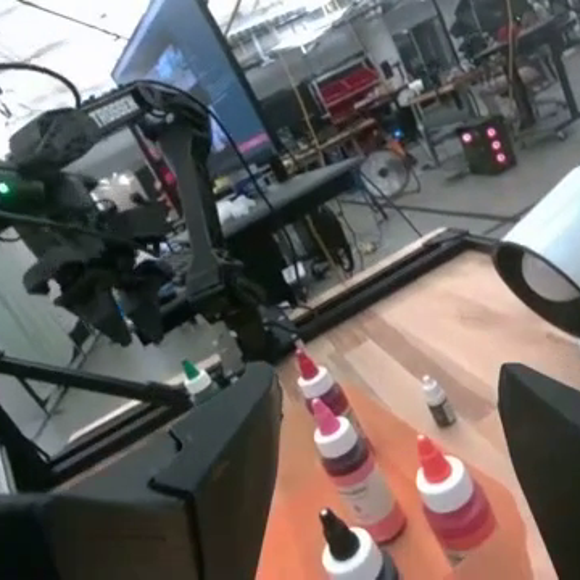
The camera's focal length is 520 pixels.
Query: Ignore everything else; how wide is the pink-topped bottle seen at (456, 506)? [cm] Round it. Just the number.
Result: 3
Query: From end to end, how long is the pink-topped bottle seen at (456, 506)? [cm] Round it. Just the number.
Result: 7
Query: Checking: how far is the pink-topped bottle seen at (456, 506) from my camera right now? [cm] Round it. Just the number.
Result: 27
